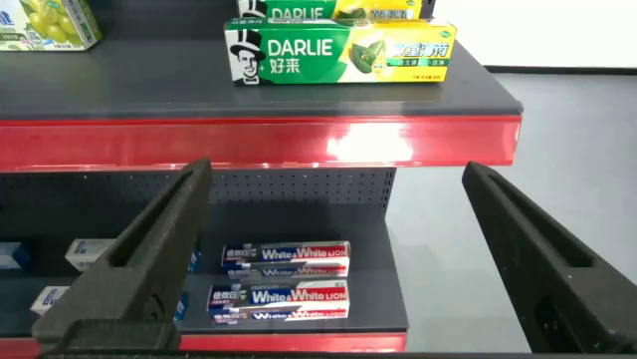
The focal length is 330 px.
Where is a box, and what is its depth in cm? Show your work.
Pixel: (284, 51)
Edge pixels: (228, 52), (451, 52)
Size in pixels = 451 - 228 = 223 px
Physical size ≈ 19.0 cm
Distance from the camera = focal length · physical size / size in pixels = 330 · 19.0 / 223 = 28.1 cm
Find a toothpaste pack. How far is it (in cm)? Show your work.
Pixel: (306, 300)
Edge pixels: (208, 305), (348, 298)
Size in pixels = √((348 - 208)² + (305 - 298)²) = 140 px
Physical size ≈ 22.8 cm
Distance from the camera = focal length · physical size / size in pixels = 330 · 22.8 / 140 = 53.7 cm
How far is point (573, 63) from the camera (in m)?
2.29
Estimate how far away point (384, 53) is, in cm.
27.5
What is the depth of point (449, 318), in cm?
111.0
